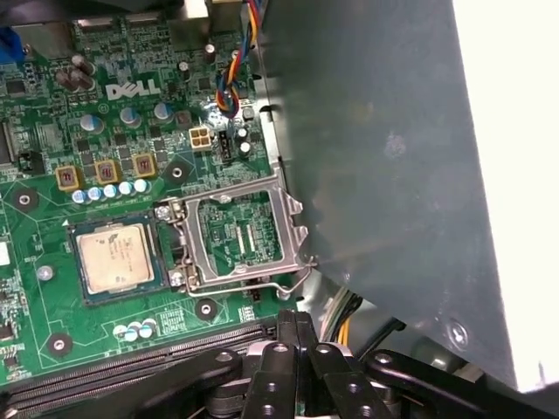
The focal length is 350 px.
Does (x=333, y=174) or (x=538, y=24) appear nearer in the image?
(x=538, y=24)

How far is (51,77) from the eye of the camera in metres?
0.17

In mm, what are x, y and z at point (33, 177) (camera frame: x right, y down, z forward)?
(-121, -19, 170)

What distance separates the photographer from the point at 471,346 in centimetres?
6.7

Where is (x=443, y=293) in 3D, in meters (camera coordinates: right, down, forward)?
(0.035, 0.016, 0.073)

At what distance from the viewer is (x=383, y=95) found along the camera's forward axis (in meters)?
0.08

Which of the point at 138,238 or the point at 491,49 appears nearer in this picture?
the point at 491,49

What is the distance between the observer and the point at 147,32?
178mm

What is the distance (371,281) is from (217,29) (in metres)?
0.15

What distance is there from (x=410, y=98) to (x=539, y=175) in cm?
2.7

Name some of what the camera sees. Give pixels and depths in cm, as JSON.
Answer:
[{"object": "green motherboard", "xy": [53, 132], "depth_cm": 17.1}, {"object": "cpu", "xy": [113, 257], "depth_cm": 17.1}, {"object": "grey case wall", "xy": [384, 157], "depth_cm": 8.5}]

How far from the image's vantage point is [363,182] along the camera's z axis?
0.328ft

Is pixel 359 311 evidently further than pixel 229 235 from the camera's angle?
Yes

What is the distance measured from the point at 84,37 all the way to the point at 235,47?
0.250 feet

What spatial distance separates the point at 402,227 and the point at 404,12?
0.151 ft

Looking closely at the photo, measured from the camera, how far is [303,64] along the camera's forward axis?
0.13 metres

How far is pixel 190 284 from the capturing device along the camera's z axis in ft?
0.60

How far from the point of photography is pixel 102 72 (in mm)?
175
